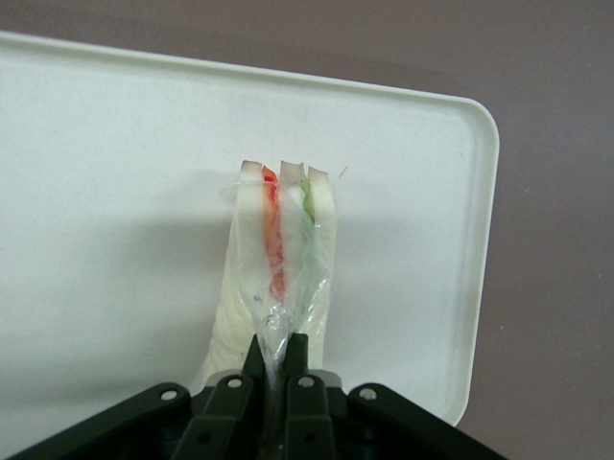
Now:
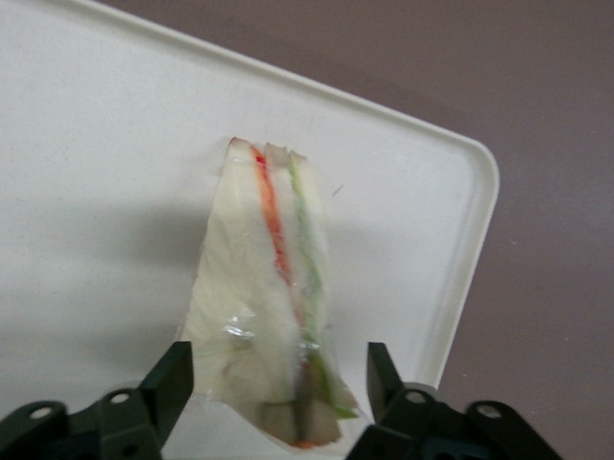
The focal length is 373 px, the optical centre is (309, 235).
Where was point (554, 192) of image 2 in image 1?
[557, 132]
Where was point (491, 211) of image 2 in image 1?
[496, 163]
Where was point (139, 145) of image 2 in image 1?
[155, 165]
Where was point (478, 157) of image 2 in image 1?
[473, 114]
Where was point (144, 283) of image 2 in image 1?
[183, 289]
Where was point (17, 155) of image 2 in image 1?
[54, 195]
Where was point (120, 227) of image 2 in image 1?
[152, 242]
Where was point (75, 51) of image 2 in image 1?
[84, 93]
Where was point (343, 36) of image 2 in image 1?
[321, 26]
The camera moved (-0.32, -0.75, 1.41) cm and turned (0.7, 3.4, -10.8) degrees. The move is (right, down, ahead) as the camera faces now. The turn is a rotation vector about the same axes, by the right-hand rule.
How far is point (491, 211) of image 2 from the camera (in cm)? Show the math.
Same point in image 1: (496, 163)
Lens distortion: small
Without the rotation = (496, 163) rotated by (-0.7, -3.4, 10.8) degrees = (478, 203)
Parallax in x = 478 - 491 = -13 px
Pixels from centre = 478 - 309 = 169 px
Depth = (focal length × move right - pixels from centre × move ahead) / parallax = (373 × (-0.32) - 169 × 1.41) / (-13) = (-119.36 - 238.29) / (-13) = -357.65 / (-13) = 27.5 cm
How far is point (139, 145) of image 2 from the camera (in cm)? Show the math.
Same point in image 1: (155, 165)
Lens distortion: small
Without the rotation = (155, 165) rotated by (-0.7, -3.4, 10.8) degrees = (145, 138)
Parallax in y = 138 - 145 = -7 px, too small to triangulate
Depth ≈ 19.6 cm
